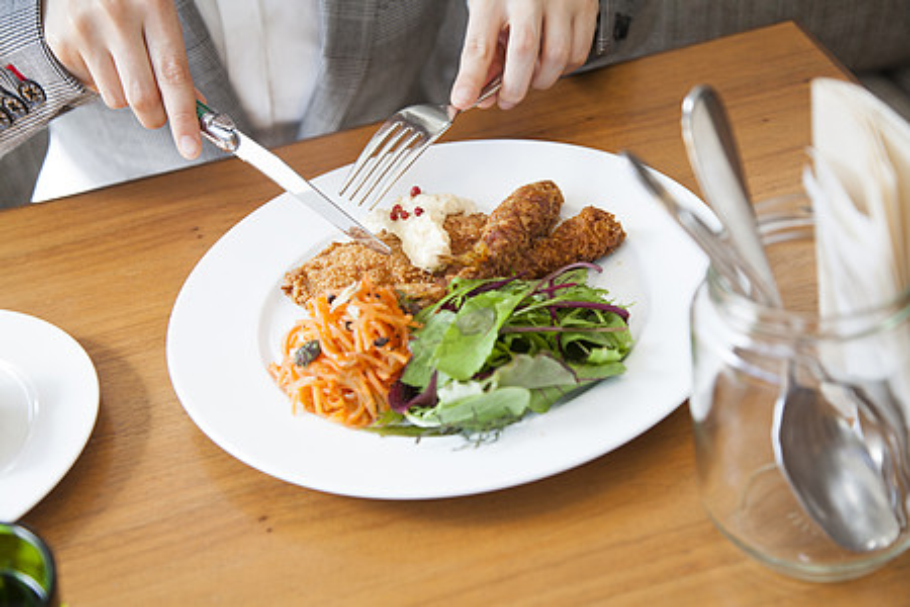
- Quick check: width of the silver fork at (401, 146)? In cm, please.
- 2.8 cm
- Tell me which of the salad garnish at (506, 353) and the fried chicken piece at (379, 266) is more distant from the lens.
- The fried chicken piece
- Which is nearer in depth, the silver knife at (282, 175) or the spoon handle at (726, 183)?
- The spoon handle
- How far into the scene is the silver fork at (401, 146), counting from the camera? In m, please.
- 0.774 m
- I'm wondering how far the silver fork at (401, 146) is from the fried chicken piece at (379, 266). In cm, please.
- 7.3 cm
